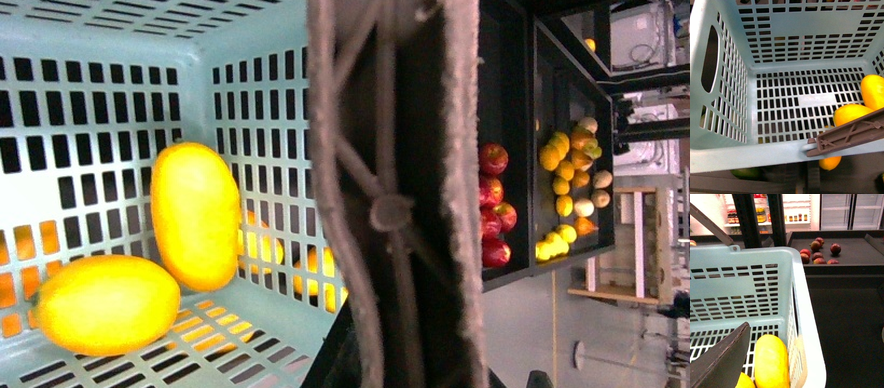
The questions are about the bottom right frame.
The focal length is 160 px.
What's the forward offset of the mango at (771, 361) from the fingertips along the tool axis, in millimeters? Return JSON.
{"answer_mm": 95}
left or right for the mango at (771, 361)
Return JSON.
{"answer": "left"}
